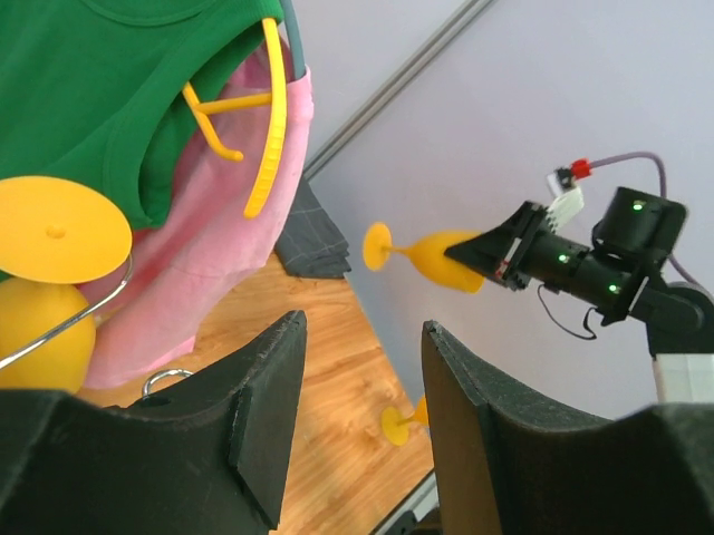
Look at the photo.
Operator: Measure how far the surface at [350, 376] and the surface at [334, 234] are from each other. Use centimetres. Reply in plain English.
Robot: Estimated: 32.4 centimetres.
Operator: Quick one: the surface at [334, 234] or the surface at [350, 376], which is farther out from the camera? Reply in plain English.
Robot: The surface at [334, 234], by depth.
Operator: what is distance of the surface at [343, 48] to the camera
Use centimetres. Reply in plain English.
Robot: Around 77.8 centimetres.
